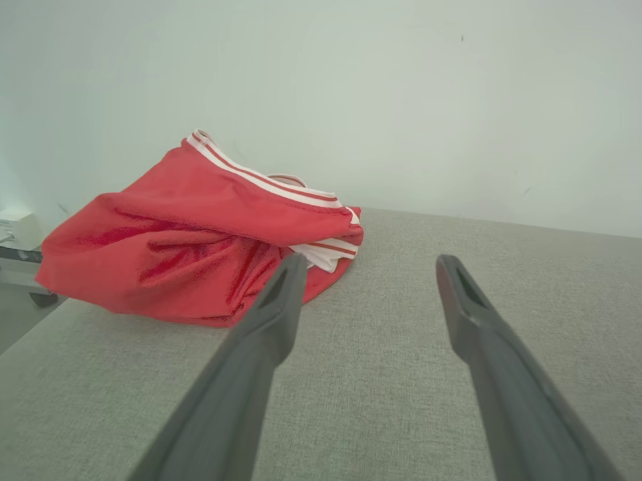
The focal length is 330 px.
* **the spot at pixel (588, 238) distance from the white box at (15, 226):** 1224 millimeters
* **the spot at pixel (588, 238) observed depth:** 415 millimeters
* **farther from camera (the white box at (15, 226) vs the spot at pixel (82, 427)):** the white box at (15, 226)
* **the spot at pixel (49, 87) / the spot at pixel (27, 201) distance:** 316 millimeters
* **the spot at pixel (568, 312) distance to camera:** 274 millimeters
* **the spot at pixel (226, 256) vs the spot at pixel (362, 185) closest:** the spot at pixel (226, 256)
* **depth of the spot at pixel (27, 201):** 864 millimeters
* **depth reading for the spot at pixel (49, 87):** 712 millimeters
